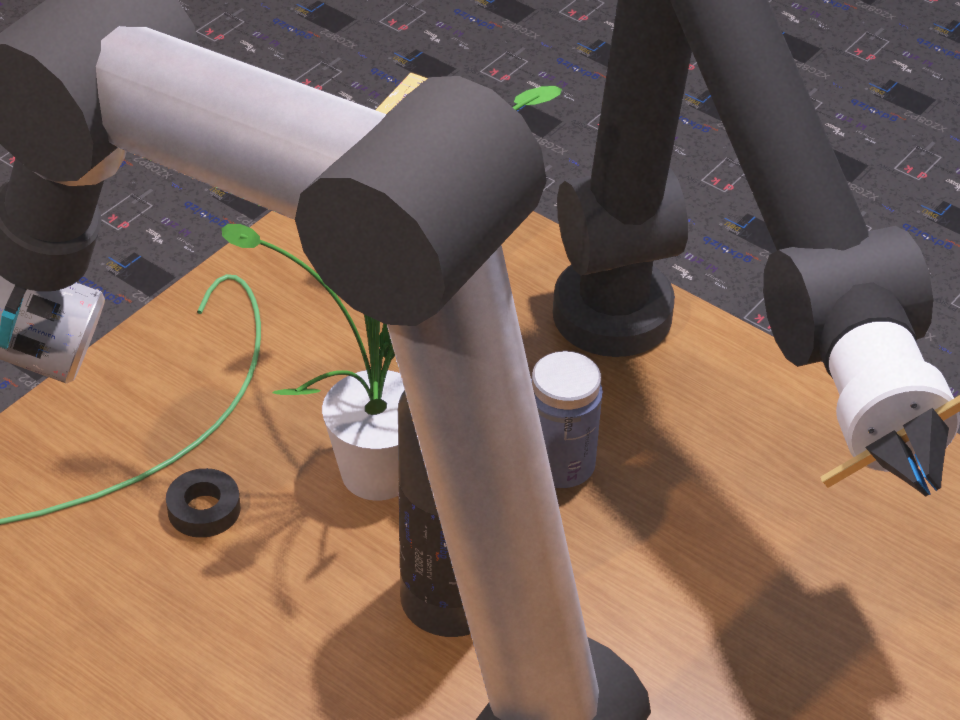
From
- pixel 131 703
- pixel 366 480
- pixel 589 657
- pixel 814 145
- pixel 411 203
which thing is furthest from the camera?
pixel 366 480

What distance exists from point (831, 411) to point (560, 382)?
0.984ft

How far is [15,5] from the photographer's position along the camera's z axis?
332.2 centimetres

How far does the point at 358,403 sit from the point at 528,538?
47.5 cm

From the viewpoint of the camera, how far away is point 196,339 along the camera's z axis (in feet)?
6.095

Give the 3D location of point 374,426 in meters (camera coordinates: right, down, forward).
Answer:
(-0.091, 0.057, 1.667)

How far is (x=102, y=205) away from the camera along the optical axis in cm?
295.8

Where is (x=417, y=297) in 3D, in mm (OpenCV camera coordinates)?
(-35, -35, 1086)

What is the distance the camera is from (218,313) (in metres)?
1.884

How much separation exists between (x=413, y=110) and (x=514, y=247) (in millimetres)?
863

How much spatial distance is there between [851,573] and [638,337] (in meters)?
0.313

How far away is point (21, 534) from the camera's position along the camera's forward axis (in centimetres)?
168.4

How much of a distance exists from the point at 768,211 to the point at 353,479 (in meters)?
0.464

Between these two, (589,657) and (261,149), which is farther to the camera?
(589,657)

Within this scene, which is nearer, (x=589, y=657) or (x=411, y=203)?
(x=411, y=203)

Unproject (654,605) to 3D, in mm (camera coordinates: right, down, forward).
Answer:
(149, 209, 1643)

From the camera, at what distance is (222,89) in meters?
1.156

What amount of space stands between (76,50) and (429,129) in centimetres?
25.6

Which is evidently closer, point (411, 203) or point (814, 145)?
point (411, 203)

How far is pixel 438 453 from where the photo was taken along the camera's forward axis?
119.6cm

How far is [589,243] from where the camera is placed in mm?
1750

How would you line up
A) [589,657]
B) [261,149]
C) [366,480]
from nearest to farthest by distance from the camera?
[261,149]
[589,657]
[366,480]

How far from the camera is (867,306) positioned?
54.83 inches
